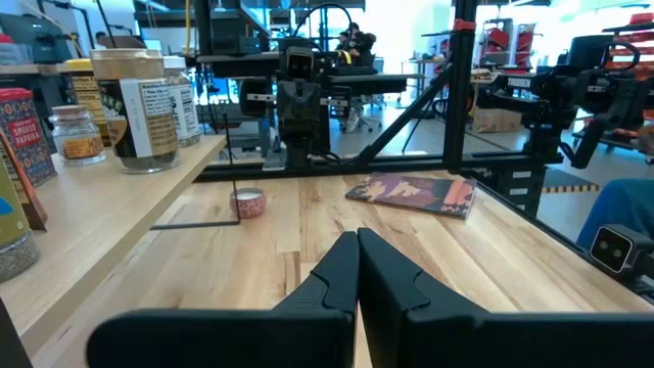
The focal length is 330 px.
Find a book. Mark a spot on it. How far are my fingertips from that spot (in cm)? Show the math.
Where the fingertips would meet: pixel (360, 245), depth ~ 11.0 cm
Book: pixel (436, 195), depth ~ 64.5 cm
Ahead = object depth - fingertip depth = 64.5 - 11.0 = 53.5 cm
Right of the fingertips ~ 19.8 cm
Down from the fingertips ~ -0.2 cm
Total distance = sqrt(ahead**2 + right**2 + down**2) = sqrt(53.5**2 + 19.8**2 + (-0.2)**2) = 57.0 cm
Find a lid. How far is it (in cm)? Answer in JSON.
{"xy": [174, 64], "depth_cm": 42.4}
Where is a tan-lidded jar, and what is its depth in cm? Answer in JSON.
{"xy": [128, 67], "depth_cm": 31.0}
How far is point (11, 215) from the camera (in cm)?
18.2
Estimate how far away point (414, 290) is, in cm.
6.5
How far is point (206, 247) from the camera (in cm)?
48.3
